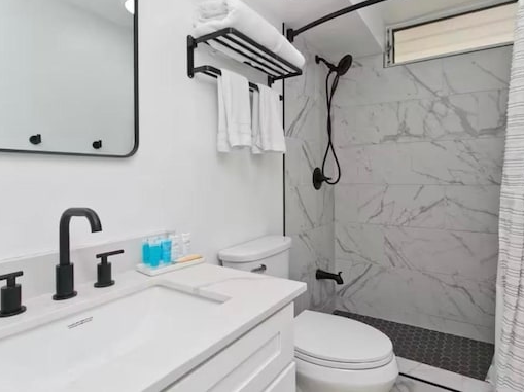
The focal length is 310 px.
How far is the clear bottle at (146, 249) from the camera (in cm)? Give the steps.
Edges: (145, 239), (145, 264)
Physical size ≈ 8.7 cm
Apparent size = 264 − 239 = 25 px
Distance from the camera = focal length × physical size / apparent size = 310 × 8.7 / 25 = 107.9 cm
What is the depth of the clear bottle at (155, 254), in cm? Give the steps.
Edges: (155, 238), (154, 267)
Physical size ≈ 10.1 cm
Apparent size = √((155 − 154)² + (267 − 238)²) = 29 px
Distance from the camera = focal length × physical size / apparent size = 310 × 10.1 / 29 = 108.0 cm
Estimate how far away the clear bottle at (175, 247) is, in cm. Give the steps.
Edges: (175, 233), (177, 261)
Physical size ≈ 10.4 cm
Apparent size = √((177 − 175)² + (261 − 233)²) = 28 px
Distance from the camera = focal length × physical size / apparent size = 310 × 10.4 / 28 = 115.1 cm
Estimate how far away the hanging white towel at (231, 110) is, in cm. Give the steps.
Edges: (230, 70), (229, 151)
Physical size ≈ 35.5 cm
Apparent size = √((230 − 229)² + (151 − 70)²) = 81 px
Distance from the camera = focal length × physical size / apparent size = 310 × 35.5 / 81 = 135.9 cm
